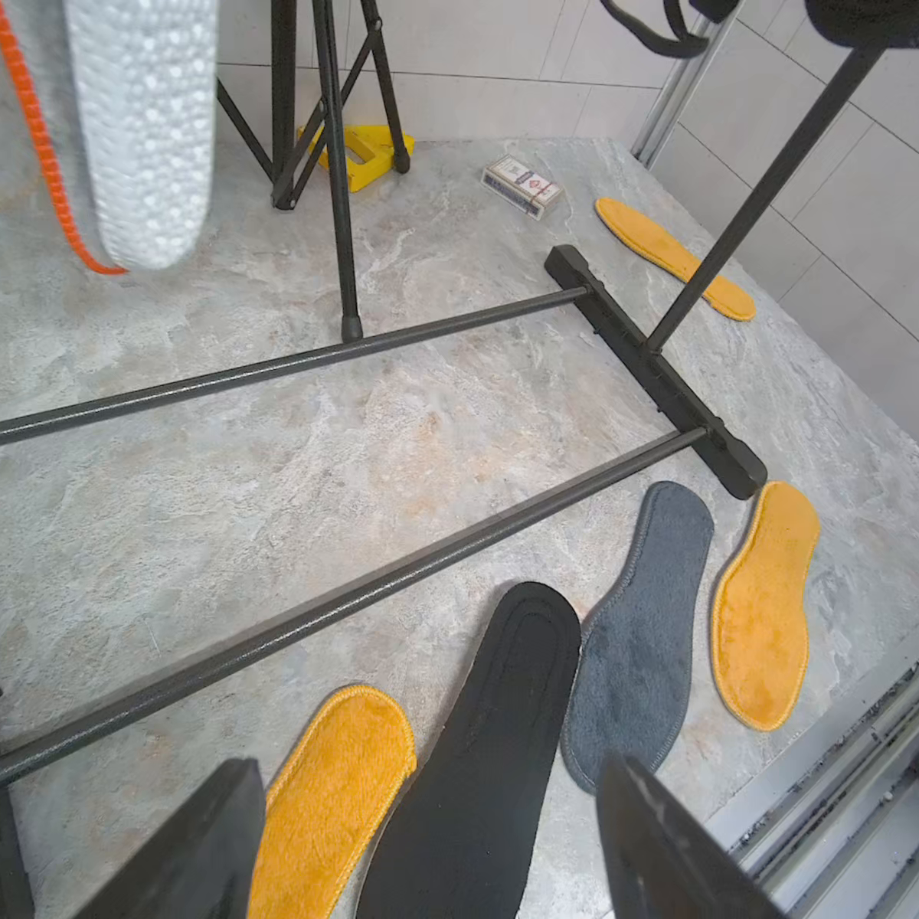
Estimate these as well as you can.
If the items were listed from top to bottom as they appear in the image, would the black insole at 451,859 come before the yellow insole at 757,623?
A. no B. yes
=> A
Suppose scene points in front of the lens get negative z values. Which object's z is the minimum of the two, the yellow insole at 757,623 or the black insole at 451,859?
A. the yellow insole B. the black insole
=> A
If the photo were rotated 180 degrees, which side of the yellow insole at 757,623 would the black insole at 451,859 be on, right or left?
A. right B. left
=> A
If you swept your eyes up from the bottom edge of the picture, which of the black insole at 451,859 or the yellow insole at 757,623 would you come to first?
A. the yellow insole B. the black insole
=> B
Which image direction, right or left, takes a centred tool toward the yellow insole at 757,623?
A. left B. right
=> B
